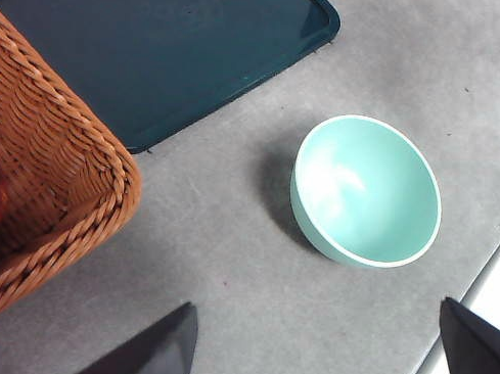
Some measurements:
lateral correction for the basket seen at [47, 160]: left
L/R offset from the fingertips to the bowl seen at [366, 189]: 4 cm to the right
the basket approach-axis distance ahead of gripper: 17 cm
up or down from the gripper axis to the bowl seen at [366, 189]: down
